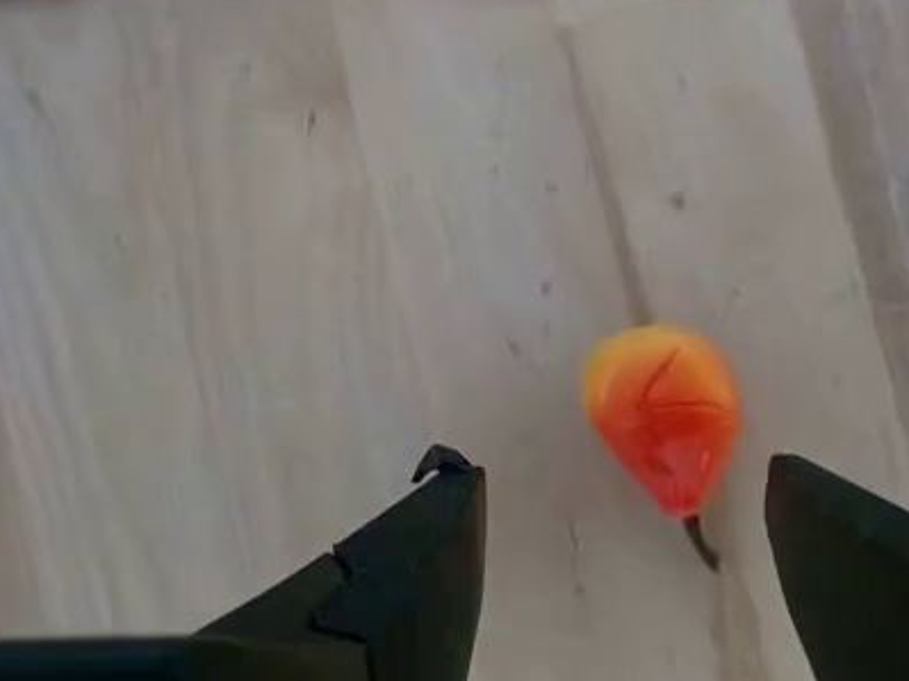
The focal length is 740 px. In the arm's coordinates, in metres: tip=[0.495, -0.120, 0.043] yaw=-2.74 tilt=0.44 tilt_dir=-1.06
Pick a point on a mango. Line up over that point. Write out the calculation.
Mango: at (666, 413)
Where the gripper would land: (619, 472)
Offset right in the picture ~ 0.008 m
Offset up in the picture ~ 0.011 m
Picture right, in the arm's axes = (cos(yaw), sin(yaw)) = (cos(-2.74), sin(-2.74)) = (-0.920, -0.391)
Picture up, in the arm's axes = (-sin(yaw), cos(yaw)) = (0.391, -0.920)
Move = offset right * picture right + offset up * picture up = 0.008 * (-0.920, -0.391) + 0.011 * (0.391, -0.920) = (-0.003, -0.013) m
New position = tip + move = (0.495, -0.120) + (-0.003, -0.013) = (0.492, -0.133) m
Distance to move = sqrt((-0.003)**2 + (-0.013)**2) = 0.013 m
Lined up before moving (within 0.02 m)? 0.013 < 0.02, so yes
